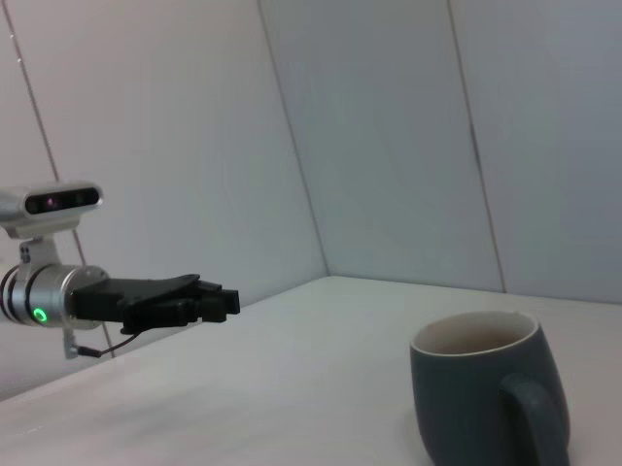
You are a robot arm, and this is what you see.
Q: Tell me how far it is between pixel (559, 17) and pixel (443, 451). [cm]
A: 42.0 cm
Q: Tell me how far it is between pixel (151, 162) and pixel (169, 372). [cm]
A: 35.5 cm
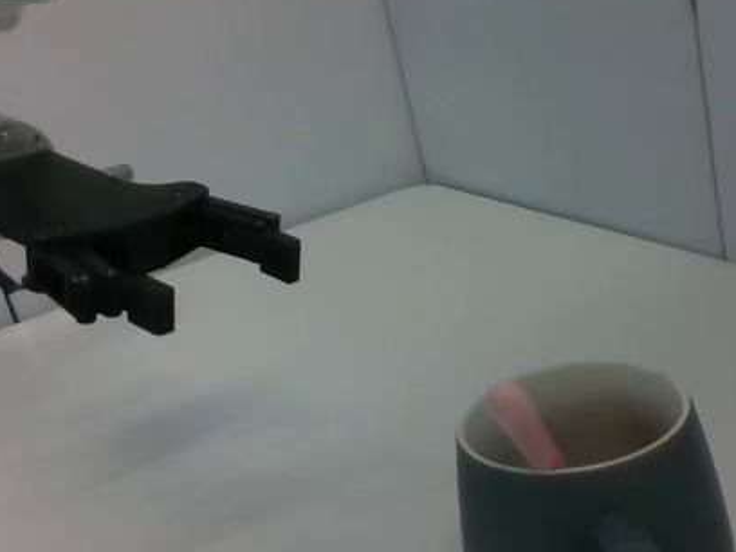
Q: Tell me how far it is between pixel (558, 498) and pixel (406, 392). [cm]
A: 28.7 cm
Q: Tell me how far it is between pixel (686, 183) and pixel (430, 6). [cm]
A: 32.4 cm
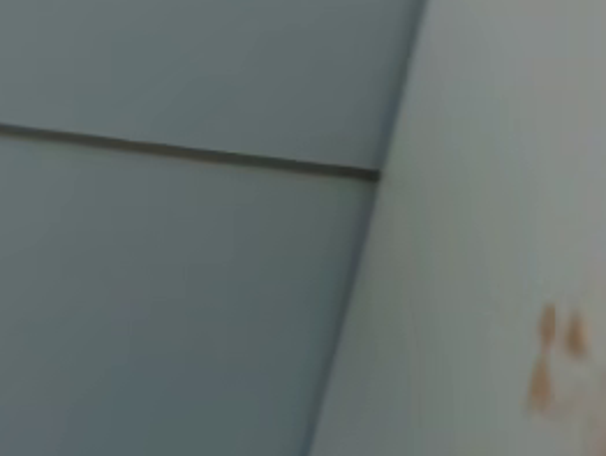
Q: Tell me how far it is between pixel (167, 322) and pixel (241, 193). [cm]
A: 5.5 cm
Q: Tell me how far it is between pixel (294, 253) and pixel (540, 355). [cm]
A: 16.6 cm
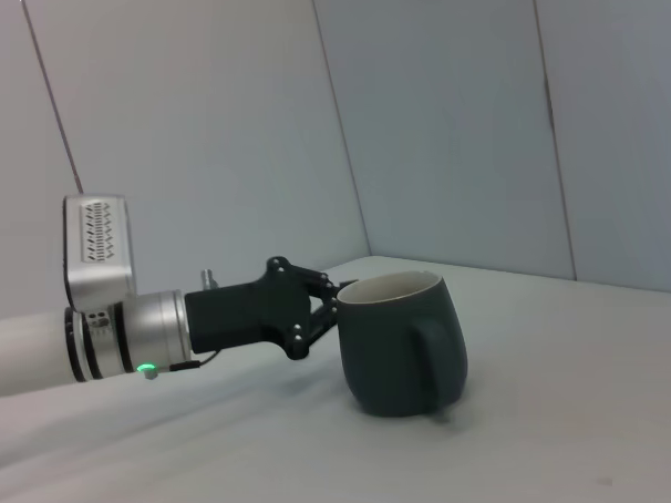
Q: Tell me how far it is between pixel (236, 180) and pixel (312, 89). [cm]
A: 18.3 cm
Q: Tell me how far it is between pixel (96, 225) and pixel (114, 10). [cm]
A: 50.3 cm
